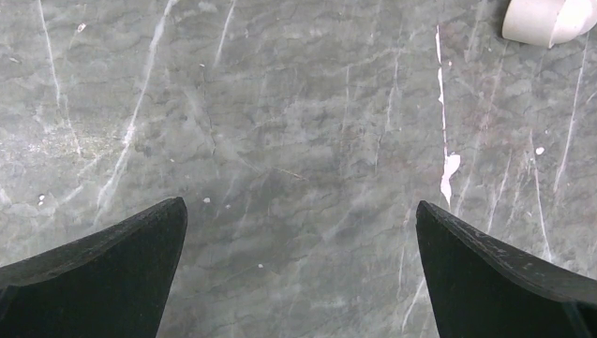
Q: In terms of distance from the camera, does the spot at pixel <348, 110> exceed the spot at pixel <510, 171>?
(A) Yes (B) No
A: (B) No
Q: What's the z-distance of the spot at pixel <520, 115> from the camera?
(A) 6.0 inches (B) 10.9 inches
A: (B) 10.9 inches
Q: The spot at pixel <520, 115> to the spot at pixel <510, 171>, how far?
(A) 1.6 inches (B) 0.9 inches
A: (A) 1.6 inches
Q: Tell me if the spot at pixel <462, 83> is nearer to the camera than 30 inches.
(A) No (B) Yes
A: (B) Yes
Q: Estimate the distance between the camera and the spot at pixel <552, 242>.
(A) 5.3 inches (B) 11.2 inches
A: (B) 11.2 inches
